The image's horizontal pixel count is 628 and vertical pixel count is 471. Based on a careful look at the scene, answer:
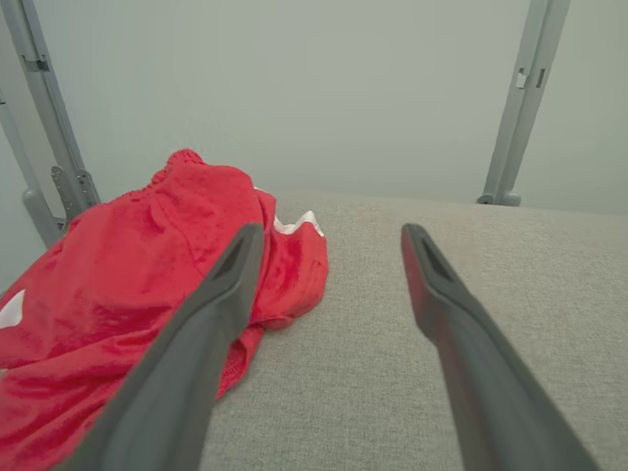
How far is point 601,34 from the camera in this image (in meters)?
0.57

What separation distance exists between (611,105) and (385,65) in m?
0.44

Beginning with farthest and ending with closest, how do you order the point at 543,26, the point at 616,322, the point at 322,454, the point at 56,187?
1. the point at 56,187
2. the point at 543,26
3. the point at 616,322
4. the point at 322,454

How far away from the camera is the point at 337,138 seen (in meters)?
0.73

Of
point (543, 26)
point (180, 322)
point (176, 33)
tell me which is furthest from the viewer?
point (176, 33)

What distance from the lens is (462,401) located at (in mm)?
65

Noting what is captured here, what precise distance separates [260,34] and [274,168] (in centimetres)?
27.3

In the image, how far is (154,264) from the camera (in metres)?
0.24

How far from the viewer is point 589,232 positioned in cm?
39.8

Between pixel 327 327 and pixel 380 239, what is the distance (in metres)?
0.14

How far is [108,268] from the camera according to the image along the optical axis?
0.24 meters

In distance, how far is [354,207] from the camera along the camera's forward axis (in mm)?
449

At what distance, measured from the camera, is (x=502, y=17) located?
572mm

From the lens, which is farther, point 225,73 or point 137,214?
point 225,73

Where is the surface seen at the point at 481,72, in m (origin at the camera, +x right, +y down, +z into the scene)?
(0.313, -0.304, 0.624)

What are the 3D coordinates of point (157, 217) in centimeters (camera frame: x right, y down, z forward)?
(-12.3, -1.5, 27.6)

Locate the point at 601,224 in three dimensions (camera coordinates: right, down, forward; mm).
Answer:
(355, -13, 416)

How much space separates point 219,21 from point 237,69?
3.56 inches

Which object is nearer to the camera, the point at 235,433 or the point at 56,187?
the point at 235,433

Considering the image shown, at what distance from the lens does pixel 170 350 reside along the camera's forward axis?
6.7cm

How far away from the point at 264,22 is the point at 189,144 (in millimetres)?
312

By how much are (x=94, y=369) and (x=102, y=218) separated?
11.4 cm
